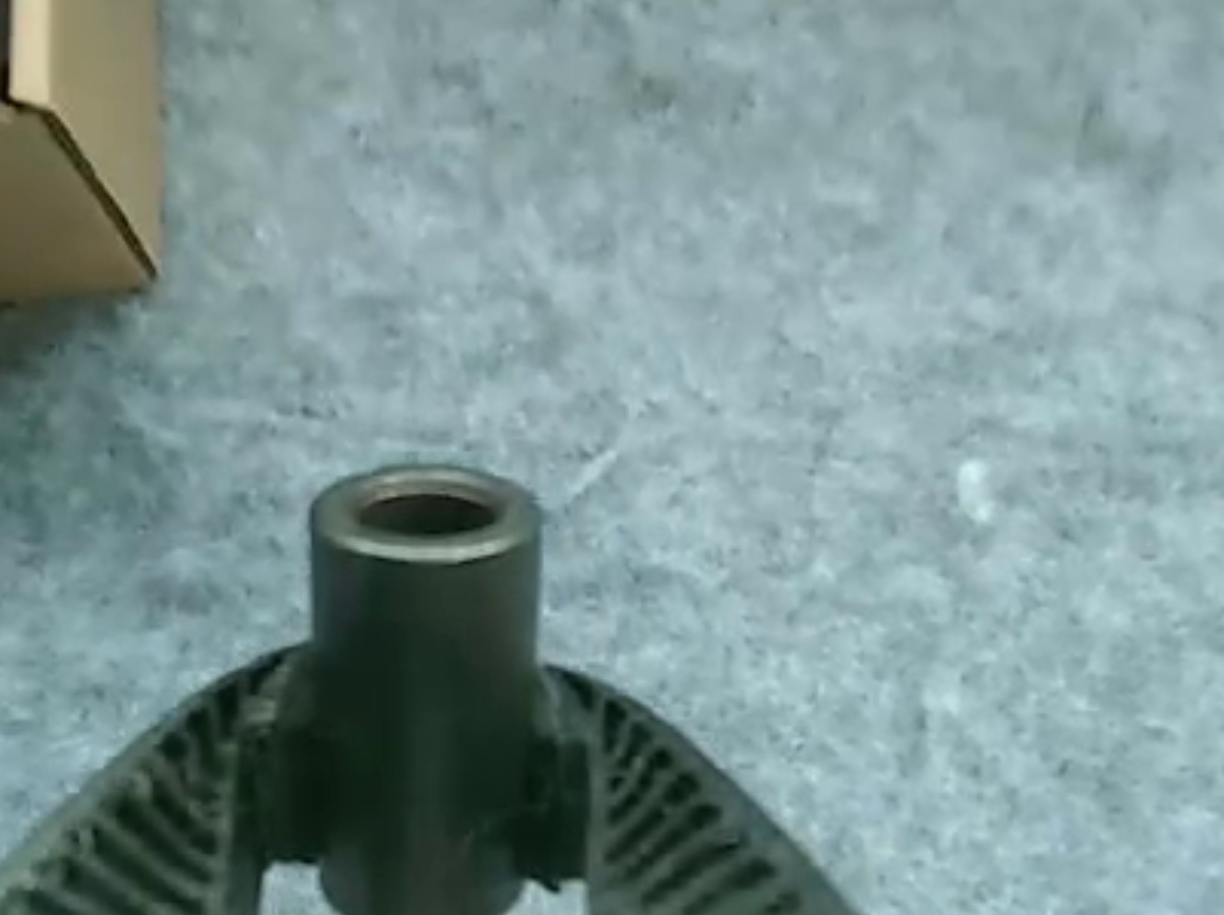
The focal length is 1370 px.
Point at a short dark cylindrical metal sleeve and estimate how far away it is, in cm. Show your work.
Pixel: (419, 663)
Edge pixels: (311, 707), (549, 695)
Span in the image = sqrt((549 - 311)^2 + (707 - 695)^2) = 238 px
Physical span: about 1.9 cm
Distance from the camera = focal length * physical span / span in the image = 1370 * 1.9 / 238 = 10.9 cm
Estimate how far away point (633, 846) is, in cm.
10.0
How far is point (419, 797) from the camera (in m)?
0.108
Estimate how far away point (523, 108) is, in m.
0.222
